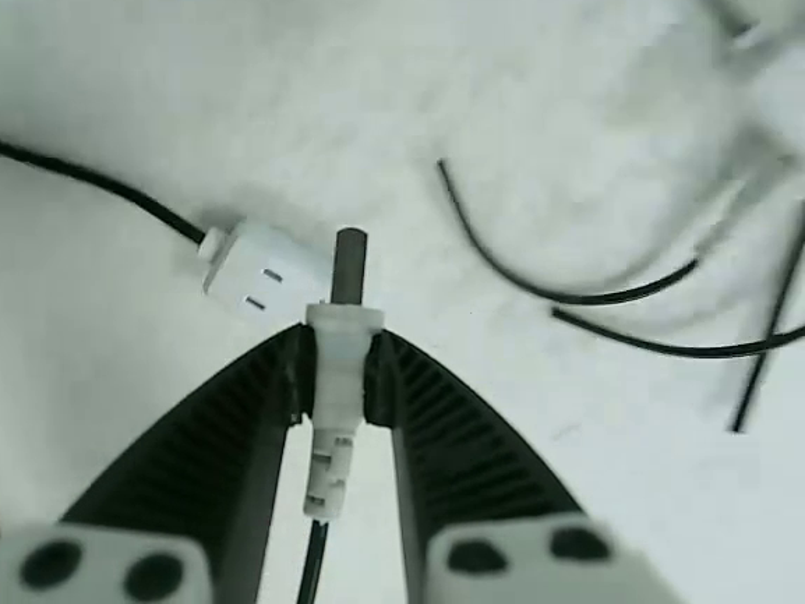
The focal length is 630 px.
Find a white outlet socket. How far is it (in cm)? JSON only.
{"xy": [247, 276], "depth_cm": 23.0}
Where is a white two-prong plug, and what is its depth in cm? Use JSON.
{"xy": [338, 360], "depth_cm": 13.5}
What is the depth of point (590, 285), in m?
0.252
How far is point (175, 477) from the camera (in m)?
0.092
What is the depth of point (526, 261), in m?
0.247
